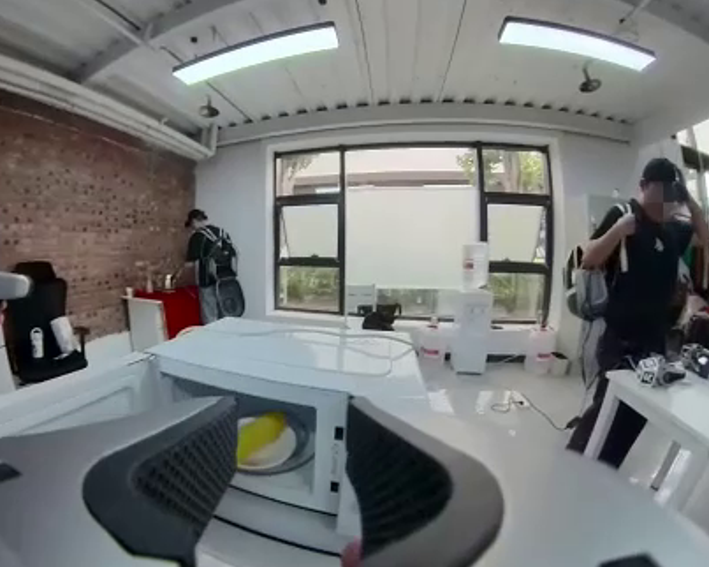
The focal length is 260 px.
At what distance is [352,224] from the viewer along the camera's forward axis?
3.31m

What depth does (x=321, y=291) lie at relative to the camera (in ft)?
11.38

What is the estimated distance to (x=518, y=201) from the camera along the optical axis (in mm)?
3029

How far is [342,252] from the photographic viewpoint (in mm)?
3351

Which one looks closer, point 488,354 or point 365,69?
point 365,69

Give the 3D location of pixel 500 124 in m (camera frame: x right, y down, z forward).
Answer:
(1.747, -1.773, 2.695)

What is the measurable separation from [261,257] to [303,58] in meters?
2.28

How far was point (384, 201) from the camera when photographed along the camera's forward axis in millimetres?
3239

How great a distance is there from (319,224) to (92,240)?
8.532 ft

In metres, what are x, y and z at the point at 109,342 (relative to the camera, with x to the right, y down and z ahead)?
(-2.399, 0.636, 1.933)

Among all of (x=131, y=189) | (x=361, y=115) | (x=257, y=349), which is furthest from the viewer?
(x=361, y=115)

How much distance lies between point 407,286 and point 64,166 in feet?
12.64

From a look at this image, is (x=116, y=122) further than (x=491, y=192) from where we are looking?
No

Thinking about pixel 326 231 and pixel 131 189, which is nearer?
pixel 131 189

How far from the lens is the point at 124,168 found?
1987 millimetres

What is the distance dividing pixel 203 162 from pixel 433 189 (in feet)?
10.21

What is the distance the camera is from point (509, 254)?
3.16 meters

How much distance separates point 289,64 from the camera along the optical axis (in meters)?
1.90

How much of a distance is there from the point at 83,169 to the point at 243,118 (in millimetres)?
1968

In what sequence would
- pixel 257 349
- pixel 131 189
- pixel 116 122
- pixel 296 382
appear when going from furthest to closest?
1. pixel 131 189
2. pixel 116 122
3. pixel 257 349
4. pixel 296 382

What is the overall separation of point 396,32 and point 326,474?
99.97 inches

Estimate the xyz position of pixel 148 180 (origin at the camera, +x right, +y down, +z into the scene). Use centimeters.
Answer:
(-232.4, -120.3, 234.3)

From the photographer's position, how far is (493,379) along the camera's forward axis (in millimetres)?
2511
